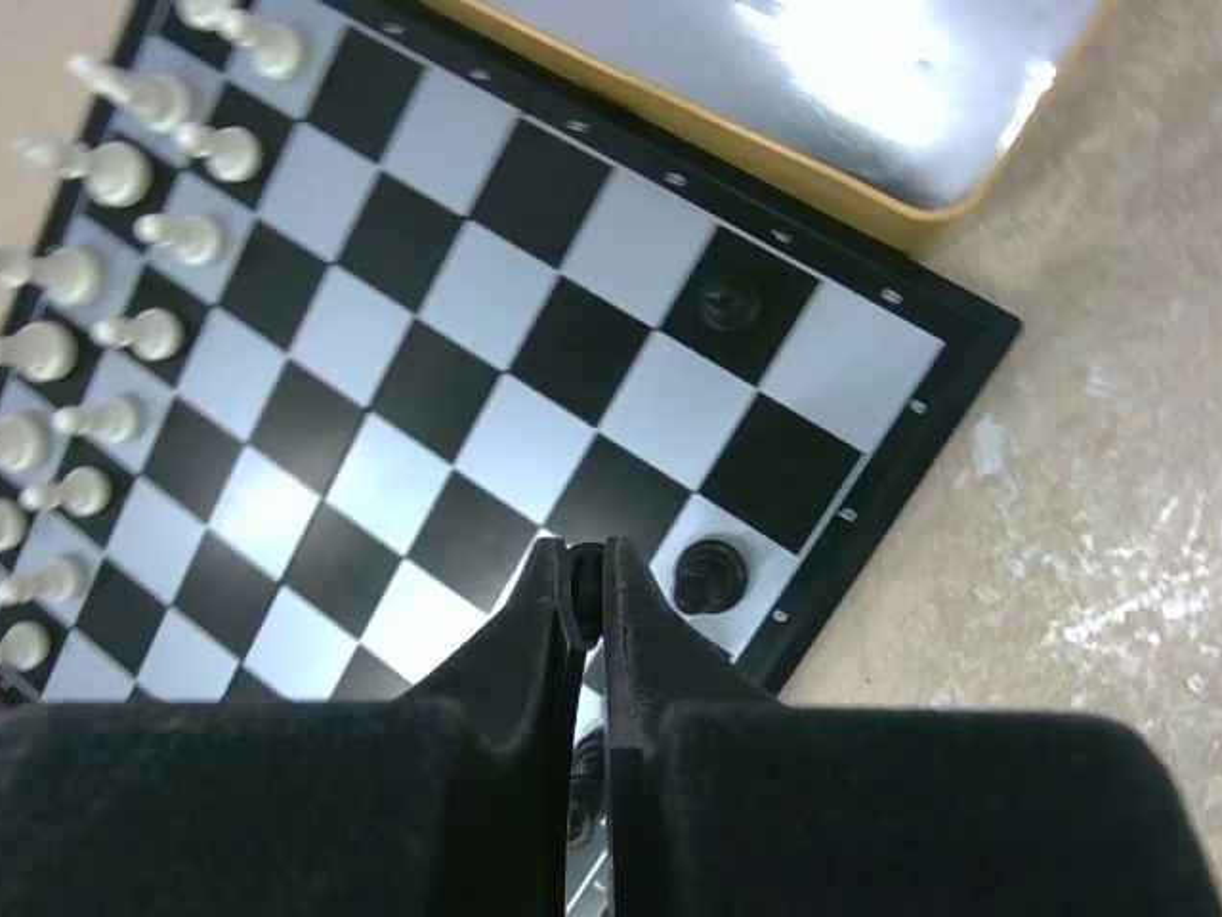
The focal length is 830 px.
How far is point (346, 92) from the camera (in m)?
0.243
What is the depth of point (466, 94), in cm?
23.2
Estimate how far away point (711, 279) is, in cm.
20.0
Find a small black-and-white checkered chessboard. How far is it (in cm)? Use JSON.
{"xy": [449, 386], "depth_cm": 23.9}
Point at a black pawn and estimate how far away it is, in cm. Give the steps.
Pixel: (709, 574)
Edge pixels: (710, 539), (710, 614)
Span in the image = 614 - 539 = 75 px
True span ≈ 1.9 cm
Distance = focal length × true span / span in the image = 830 × 1.9 / 75 = 21.0 cm
